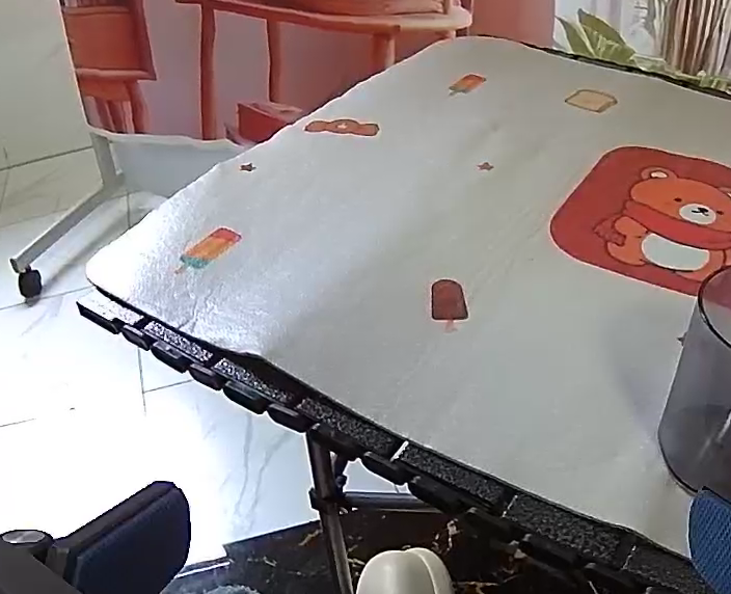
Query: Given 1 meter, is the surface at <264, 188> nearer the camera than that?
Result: Yes.
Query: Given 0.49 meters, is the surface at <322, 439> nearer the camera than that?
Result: Yes.
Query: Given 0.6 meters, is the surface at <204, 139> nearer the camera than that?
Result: No.
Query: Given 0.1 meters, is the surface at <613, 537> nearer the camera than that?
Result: No.
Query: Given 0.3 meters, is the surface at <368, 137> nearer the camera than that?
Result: No.
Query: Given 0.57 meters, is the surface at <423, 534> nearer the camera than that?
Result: No.
